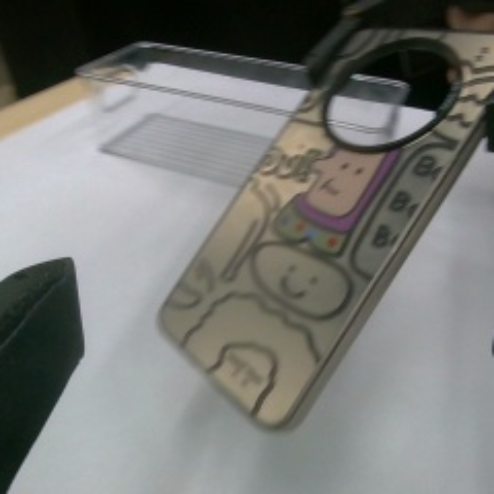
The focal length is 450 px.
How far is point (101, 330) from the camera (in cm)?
25.5
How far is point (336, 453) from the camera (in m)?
0.202
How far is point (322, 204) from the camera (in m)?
0.173
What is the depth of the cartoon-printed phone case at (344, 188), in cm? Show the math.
Physical size ~ 16.8 cm
Endpoints: (218, 383), (446, 33)
Size in the image = sqrt((446 - 218)**2 + (383 - 33)**2) = 418 px
Distance from the camera = focal length * physical size / size in the image = 450 * 16.8 / 418 = 18.1 cm
